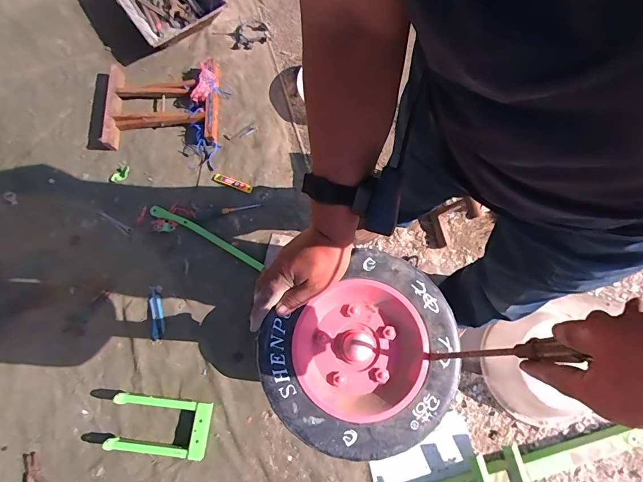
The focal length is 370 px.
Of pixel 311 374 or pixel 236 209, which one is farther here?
pixel 236 209

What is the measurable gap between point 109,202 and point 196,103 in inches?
17.14

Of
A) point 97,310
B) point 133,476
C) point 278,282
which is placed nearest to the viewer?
point 278,282

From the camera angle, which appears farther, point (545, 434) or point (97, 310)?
point (97, 310)

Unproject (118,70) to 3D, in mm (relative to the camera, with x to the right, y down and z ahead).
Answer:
(-703, -589, 1288)

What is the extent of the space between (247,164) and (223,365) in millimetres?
645

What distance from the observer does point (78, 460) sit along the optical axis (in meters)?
1.037

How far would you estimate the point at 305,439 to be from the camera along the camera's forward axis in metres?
0.416

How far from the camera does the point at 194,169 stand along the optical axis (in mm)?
1264

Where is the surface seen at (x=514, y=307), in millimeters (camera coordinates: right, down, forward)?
(359, 124, 702)

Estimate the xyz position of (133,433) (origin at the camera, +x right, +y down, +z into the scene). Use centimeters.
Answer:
(-54.1, 55.6, 107.2)

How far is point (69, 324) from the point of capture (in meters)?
1.147

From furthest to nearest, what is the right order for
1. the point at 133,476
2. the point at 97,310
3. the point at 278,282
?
the point at 97,310, the point at 133,476, the point at 278,282

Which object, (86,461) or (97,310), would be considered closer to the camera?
(86,461)

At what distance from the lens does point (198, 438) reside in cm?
101.8

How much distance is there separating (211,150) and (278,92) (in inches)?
12.61

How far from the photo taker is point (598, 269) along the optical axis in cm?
46.9

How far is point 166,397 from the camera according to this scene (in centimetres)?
107.6

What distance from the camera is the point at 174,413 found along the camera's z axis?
1.063 m

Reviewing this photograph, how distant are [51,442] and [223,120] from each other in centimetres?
109.7

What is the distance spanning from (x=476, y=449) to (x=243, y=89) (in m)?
1.345

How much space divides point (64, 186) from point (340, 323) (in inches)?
46.96

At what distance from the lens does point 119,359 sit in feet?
3.647
